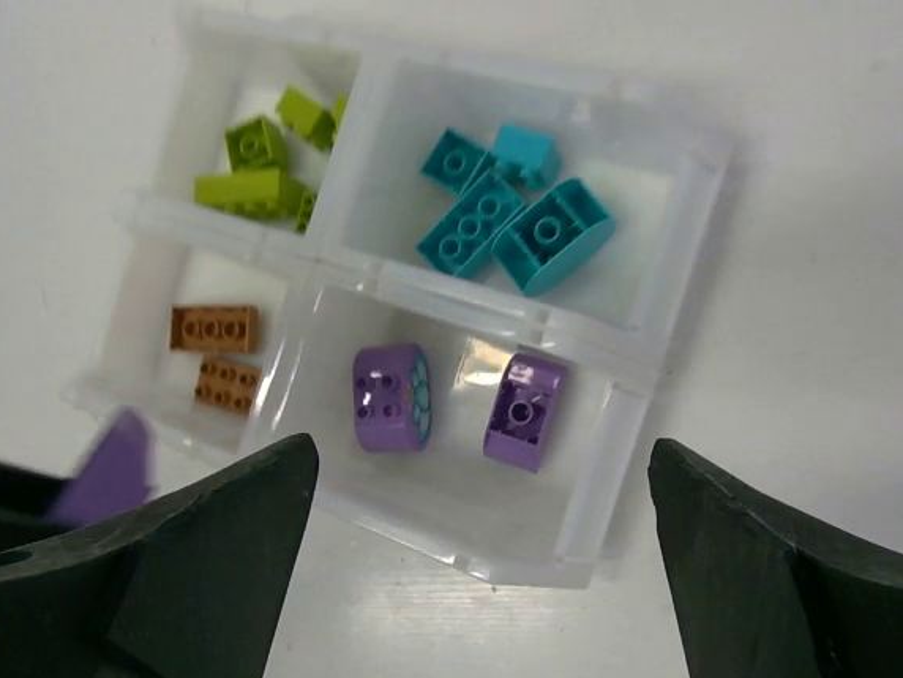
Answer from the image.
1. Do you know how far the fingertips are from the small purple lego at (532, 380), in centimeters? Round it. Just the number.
20
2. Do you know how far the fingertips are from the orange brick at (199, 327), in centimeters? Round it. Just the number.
33
